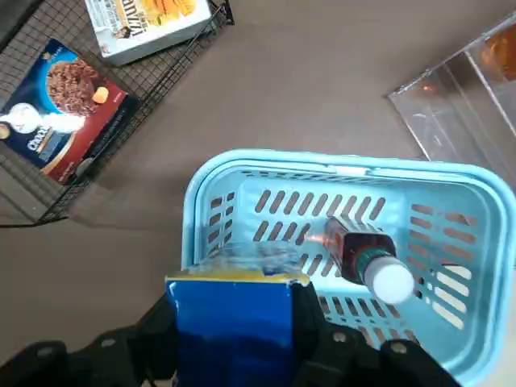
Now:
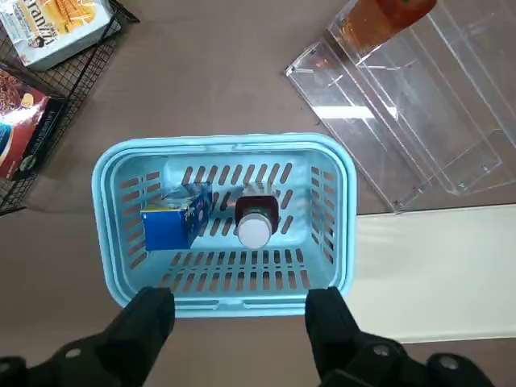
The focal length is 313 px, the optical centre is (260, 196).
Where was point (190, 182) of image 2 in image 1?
[265, 208]
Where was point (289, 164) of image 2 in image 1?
[382, 199]
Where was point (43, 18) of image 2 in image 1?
[135, 8]
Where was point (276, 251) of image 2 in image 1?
[360, 300]
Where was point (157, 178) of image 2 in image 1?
[232, 200]
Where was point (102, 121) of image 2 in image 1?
[174, 128]
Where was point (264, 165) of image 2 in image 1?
[354, 197]
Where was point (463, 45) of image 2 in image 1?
out of view
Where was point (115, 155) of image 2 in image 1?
[222, 165]
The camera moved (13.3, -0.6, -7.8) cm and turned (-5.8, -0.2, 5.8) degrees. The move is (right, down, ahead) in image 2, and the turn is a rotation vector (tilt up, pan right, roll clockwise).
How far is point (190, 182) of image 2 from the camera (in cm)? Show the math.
Match in image 1: (265, 208)
Lens distortion: small
With the camera's turn undone = (265, 208) rotated by (5.8, 0.2, -5.8) degrees = (266, 176)
Disparity in x = 266 - 190 = 76 px
Pixels from centre = 266 - 260 = 6 px
Depth = (focal length * move right - pixels from centre * move ahead) / disparity = (313 * 13.3 - 6 * (-7.8)) / 76 = (4162.9 - (-46.8)) / 76 = 4209.7 / 76 = 55.4 cm
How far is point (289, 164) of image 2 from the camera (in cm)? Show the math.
Match in image 1: (382, 199)
Lens distortion: small
With the camera's turn undone = (382, 199) rotated by (5.8, 0.2, -5.8) degrees = (382, 155)
Disparity in x = 382 - 289 = 93 px
Pixels from centre = 382 - 260 = 122 px
Depth = (focal length * move right - pixels from centre * move ahead) / disparity = (313 * 13.3 - 122 * (-7.8)) / 93 = (4162.9 - (-951.6)) / 93 = 5114.5 / 93 = 55.0 cm
